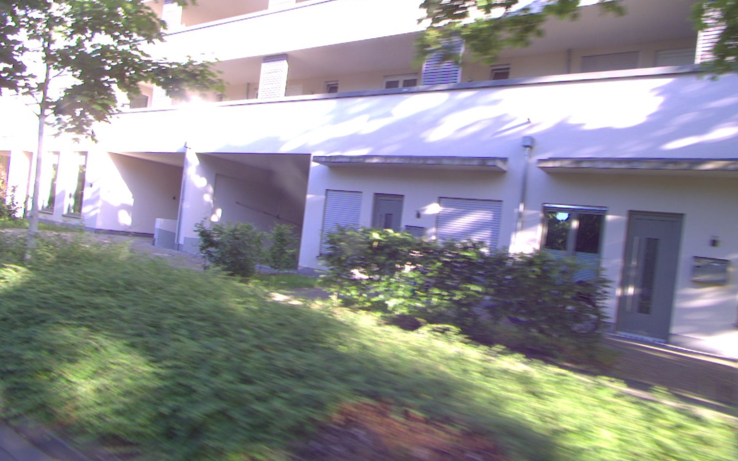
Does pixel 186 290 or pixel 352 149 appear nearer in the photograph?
pixel 186 290

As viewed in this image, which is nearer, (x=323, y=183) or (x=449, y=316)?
(x=449, y=316)

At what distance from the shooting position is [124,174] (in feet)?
76.1

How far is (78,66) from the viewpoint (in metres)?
7.34

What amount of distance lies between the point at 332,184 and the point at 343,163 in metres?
1.21

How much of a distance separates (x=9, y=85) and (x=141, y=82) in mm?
1733

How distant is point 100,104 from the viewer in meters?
7.41

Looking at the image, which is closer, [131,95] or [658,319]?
[131,95]

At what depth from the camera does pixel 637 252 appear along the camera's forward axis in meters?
9.38

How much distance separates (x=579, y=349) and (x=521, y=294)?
1.11 metres

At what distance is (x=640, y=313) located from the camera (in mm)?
9297

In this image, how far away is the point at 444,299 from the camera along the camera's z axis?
307 inches

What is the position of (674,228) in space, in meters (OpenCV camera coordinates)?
(6.03, -0.05, 9.06)

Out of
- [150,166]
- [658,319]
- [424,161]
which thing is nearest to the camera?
[658,319]

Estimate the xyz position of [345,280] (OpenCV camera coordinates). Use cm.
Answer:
(-42, 90, 904)

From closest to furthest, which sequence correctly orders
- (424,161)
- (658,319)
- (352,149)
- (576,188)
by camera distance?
(658,319), (576,188), (424,161), (352,149)

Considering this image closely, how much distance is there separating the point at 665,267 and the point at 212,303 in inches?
337

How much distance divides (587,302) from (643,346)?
57.1 inches

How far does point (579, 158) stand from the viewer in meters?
10.2

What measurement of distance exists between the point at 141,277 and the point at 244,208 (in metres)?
15.4

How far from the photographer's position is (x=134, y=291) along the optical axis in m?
4.88

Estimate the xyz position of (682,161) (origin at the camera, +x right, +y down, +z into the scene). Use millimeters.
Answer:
(6116, -1297, 8989)

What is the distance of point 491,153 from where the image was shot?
1138cm
